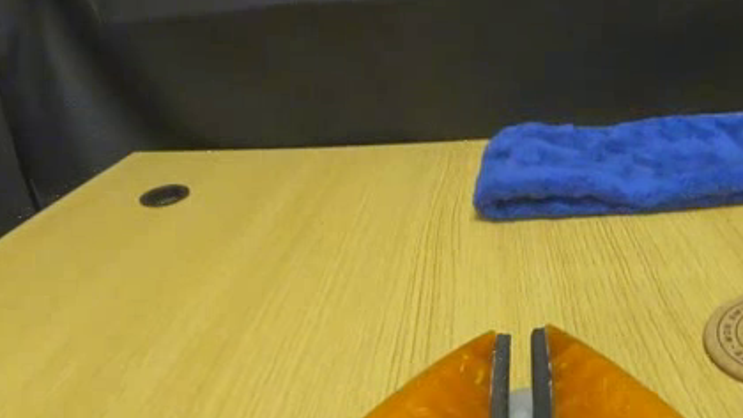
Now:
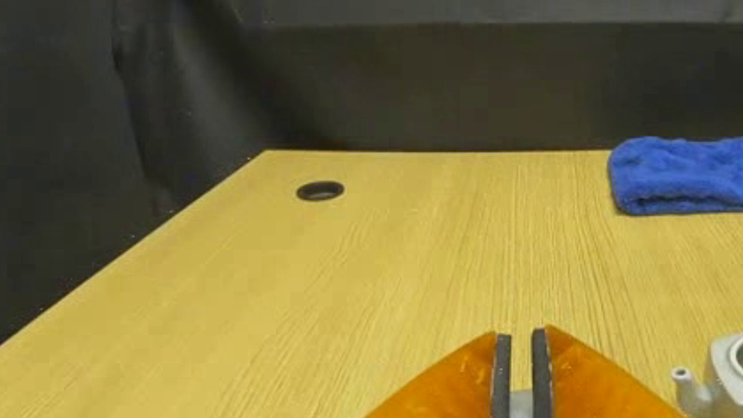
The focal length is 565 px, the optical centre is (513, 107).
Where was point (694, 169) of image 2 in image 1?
[574, 161]
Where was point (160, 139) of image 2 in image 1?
[36, 144]
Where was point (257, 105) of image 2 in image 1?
[124, 104]
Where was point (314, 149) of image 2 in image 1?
[178, 150]
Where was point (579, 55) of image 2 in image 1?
[449, 31]
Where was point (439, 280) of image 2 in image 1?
[243, 304]
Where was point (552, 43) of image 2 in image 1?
[417, 19]
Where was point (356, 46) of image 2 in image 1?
[211, 36]
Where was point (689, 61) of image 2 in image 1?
[579, 31]
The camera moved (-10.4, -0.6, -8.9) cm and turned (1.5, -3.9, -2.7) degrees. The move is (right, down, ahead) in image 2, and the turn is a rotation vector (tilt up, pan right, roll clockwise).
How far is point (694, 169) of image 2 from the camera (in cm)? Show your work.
In image 1: (574, 161)
Lens distortion: too large to triangulate
Estimated depth ≈ 54.4 cm
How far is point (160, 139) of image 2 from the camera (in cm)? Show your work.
In image 1: (36, 144)
Lens distortion: too large to triangulate
Estimated depth ≈ 72.3 cm
